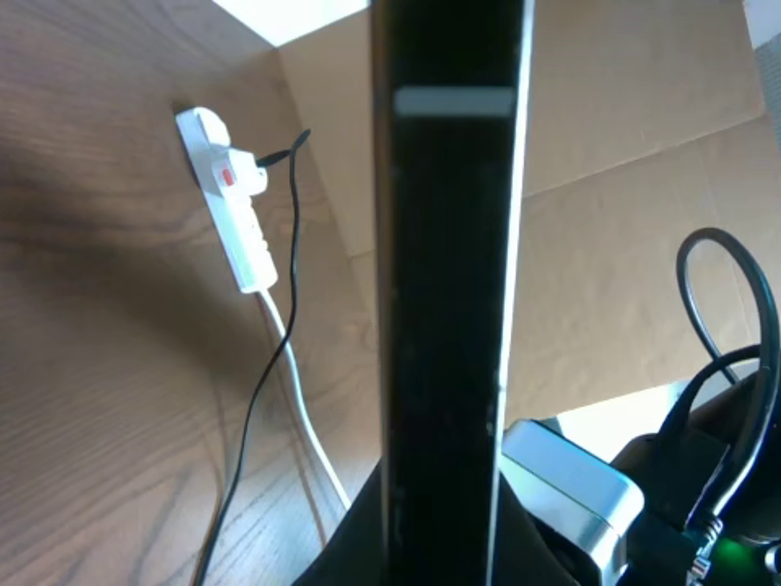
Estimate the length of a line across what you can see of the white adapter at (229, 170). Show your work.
Real span: about 20.2 cm
Edge pixels: (206, 110), (273, 283)
Apparent span = sqrt((273 - 206)^2 + (283 - 110)^2) = 186 px
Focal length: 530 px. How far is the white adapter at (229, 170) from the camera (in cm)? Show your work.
Depth = focal length * real span / apparent span = 530 * 20.2 / 186 = 57.6 cm
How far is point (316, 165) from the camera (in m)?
0.996
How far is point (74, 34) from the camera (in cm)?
44.6
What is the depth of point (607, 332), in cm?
92.8
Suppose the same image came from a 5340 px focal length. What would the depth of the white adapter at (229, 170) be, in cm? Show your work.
Depth = focal length * real span / apparent span = 5340 * 20.2 / 186 = 579.9 cm
